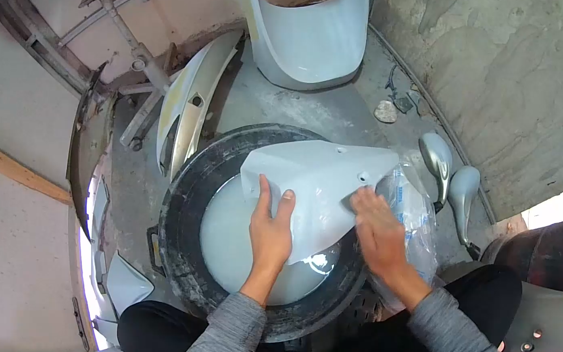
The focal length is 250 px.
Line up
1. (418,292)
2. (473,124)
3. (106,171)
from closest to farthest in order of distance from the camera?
(418,292) < (473,124) < (106,171)

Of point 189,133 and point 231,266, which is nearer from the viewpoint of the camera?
point 231,266

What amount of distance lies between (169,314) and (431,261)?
591 millimetres

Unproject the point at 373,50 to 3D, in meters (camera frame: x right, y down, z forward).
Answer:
(0.389, -0.554, 0.930)

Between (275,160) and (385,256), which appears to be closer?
(385,256)

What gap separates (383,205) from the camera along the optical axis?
0.384 meters

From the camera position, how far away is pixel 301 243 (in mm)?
361

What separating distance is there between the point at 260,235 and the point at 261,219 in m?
0.025

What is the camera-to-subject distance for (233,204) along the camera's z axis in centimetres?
62.2

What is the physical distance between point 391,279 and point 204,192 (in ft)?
1.594

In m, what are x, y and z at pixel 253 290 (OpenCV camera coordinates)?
(-0.041, 0.158, 0.317)

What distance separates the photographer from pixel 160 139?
2.409 ft

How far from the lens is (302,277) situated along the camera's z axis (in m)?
0.545

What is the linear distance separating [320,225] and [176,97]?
0.629 meters

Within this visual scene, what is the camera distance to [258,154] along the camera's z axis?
48.4 centimetres

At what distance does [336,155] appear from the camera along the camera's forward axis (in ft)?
1.511

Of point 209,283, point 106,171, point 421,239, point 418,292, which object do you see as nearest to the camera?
point 418,292

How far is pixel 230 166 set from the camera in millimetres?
641

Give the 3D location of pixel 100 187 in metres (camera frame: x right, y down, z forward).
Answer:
(-0.775, 0.039, 0.854)

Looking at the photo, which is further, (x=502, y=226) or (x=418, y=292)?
(x=502, y=226)

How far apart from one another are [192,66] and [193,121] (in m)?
0.217

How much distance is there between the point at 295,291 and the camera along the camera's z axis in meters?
0.540

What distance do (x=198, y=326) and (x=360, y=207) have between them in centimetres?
31.8
